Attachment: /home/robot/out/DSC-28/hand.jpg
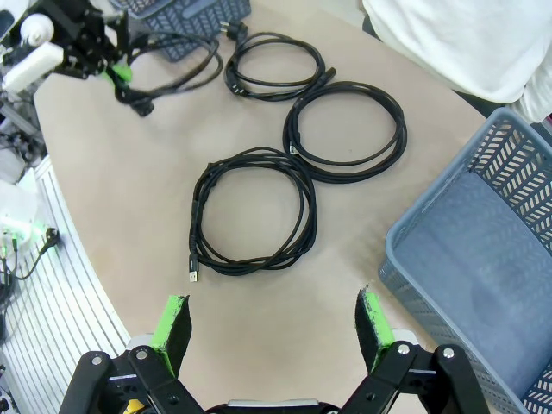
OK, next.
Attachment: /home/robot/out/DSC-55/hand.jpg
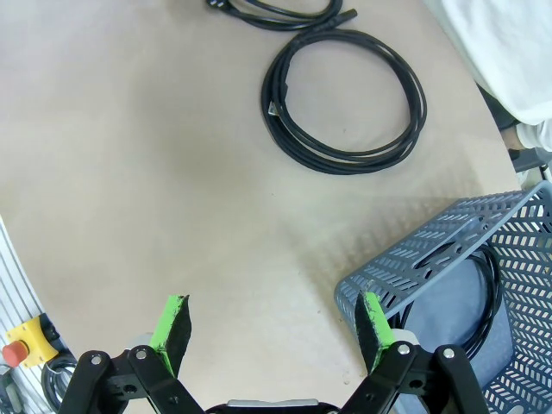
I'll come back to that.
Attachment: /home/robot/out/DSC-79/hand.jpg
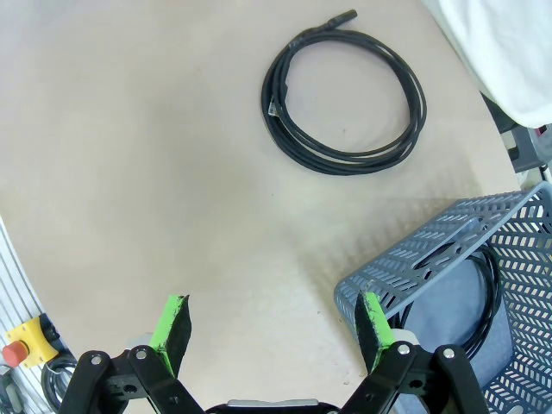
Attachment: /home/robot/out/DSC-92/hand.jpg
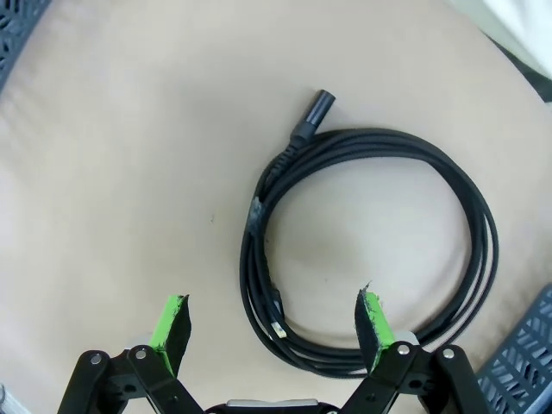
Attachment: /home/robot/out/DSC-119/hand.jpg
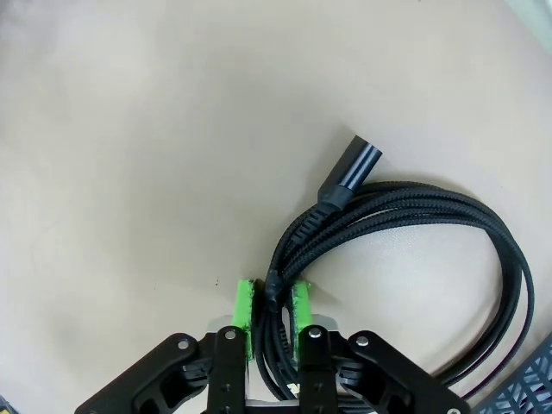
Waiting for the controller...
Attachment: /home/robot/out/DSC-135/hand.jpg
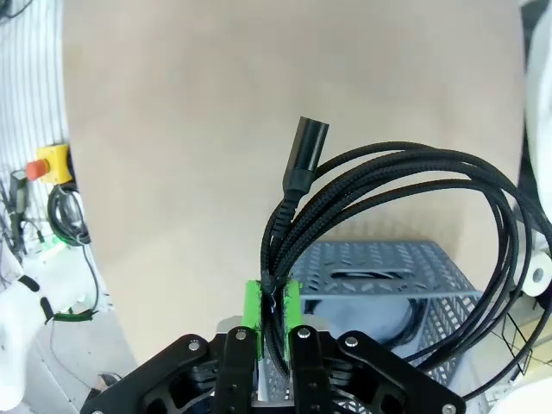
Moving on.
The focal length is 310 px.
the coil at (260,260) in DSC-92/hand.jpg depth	187 mm
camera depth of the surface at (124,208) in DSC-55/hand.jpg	288 mm
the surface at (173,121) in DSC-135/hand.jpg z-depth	342 mm
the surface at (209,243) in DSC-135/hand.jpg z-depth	394 mm
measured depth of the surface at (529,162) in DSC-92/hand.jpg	178 mm
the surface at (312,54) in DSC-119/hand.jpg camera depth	126 mm
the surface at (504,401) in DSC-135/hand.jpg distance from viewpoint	467 mm
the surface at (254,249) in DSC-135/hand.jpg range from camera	387 mm
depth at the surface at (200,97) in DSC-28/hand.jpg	482 mm
